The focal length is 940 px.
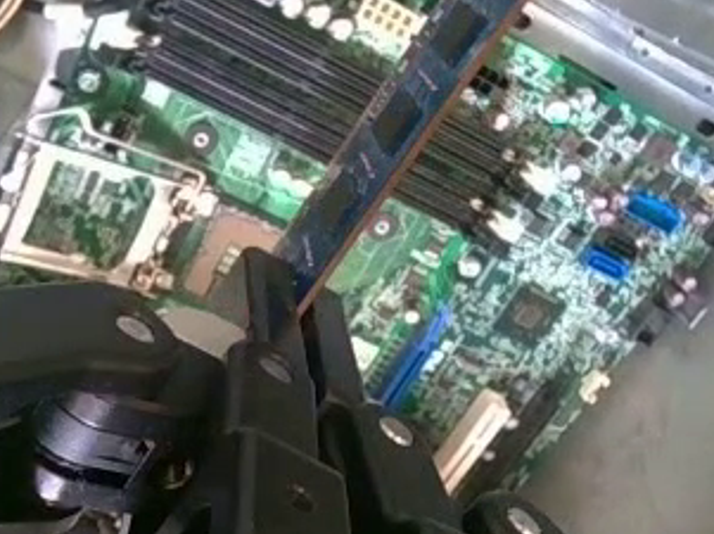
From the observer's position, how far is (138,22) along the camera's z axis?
30.7cm

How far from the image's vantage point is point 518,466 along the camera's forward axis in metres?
0.41

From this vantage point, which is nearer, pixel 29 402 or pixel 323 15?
pixel 29 402

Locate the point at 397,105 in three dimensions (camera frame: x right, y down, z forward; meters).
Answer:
(0.006, -0.026, 0.157)

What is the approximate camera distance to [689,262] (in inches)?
14.99

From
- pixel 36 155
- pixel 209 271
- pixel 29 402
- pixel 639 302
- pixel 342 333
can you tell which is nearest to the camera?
pixel 29 402

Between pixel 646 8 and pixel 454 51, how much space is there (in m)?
0.17

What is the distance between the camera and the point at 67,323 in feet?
0.33

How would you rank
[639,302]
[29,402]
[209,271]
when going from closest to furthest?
1. [29,402]
2. [209,271]
3. [639,302]

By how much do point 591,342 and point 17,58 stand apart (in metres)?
0.25

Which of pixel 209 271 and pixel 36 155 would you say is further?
pixel 209 271

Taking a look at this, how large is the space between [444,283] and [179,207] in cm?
10.7

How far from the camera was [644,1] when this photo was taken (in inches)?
12.09

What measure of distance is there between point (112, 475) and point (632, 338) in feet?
1.04

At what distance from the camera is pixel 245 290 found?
0.482 ft

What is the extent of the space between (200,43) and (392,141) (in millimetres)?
181

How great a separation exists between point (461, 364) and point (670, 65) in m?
0.14

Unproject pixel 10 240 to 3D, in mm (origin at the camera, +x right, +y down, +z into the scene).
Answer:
(-120, -9, 316)

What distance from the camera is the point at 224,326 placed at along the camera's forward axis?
13.7 cm

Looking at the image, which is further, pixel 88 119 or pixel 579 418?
pixel 579 418

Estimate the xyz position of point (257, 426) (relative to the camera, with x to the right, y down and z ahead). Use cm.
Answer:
(-1.1, 1.8, 10.5)

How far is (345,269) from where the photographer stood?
36.4cm

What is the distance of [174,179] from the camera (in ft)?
1.09
